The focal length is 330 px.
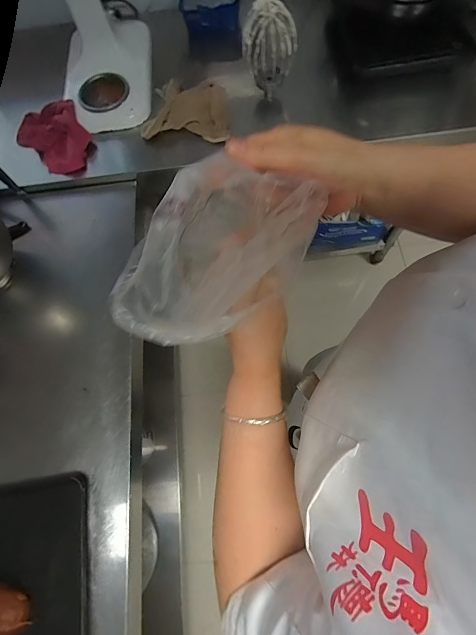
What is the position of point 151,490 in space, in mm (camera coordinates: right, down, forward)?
(-298, 597, 1150)

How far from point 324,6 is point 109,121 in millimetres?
829

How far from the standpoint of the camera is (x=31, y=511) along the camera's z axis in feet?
1.918

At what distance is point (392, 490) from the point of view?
0.176 m

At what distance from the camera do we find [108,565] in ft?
1.807

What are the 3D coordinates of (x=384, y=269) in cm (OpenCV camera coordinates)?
(67.8, -22.0, 154.1)

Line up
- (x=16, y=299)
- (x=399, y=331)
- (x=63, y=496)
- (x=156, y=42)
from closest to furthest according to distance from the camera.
1. (x=399, y=331)
2. (x=63, y=496)
3. (x=16, y=299)
4. (x=156, y=42)

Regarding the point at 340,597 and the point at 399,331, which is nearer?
the point at 340,597

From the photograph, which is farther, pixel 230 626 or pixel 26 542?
pixel 26 542

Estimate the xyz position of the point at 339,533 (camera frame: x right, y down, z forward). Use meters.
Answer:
(0.057, 0.123, 0.189)

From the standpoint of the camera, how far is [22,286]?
2.640 ft

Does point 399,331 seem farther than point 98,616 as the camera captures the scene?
No

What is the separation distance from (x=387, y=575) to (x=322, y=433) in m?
0.089

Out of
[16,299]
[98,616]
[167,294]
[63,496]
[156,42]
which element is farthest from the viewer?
[156,42]

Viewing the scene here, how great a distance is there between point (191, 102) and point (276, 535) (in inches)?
36.44

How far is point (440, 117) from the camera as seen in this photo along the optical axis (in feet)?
3.159

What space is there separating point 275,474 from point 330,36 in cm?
120.7

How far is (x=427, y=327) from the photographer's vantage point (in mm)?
233

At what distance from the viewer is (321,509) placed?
0.203m

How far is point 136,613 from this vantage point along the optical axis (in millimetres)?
564

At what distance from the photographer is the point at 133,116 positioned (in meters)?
0.856

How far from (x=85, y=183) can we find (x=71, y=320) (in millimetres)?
349

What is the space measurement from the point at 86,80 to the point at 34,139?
8.04 inches
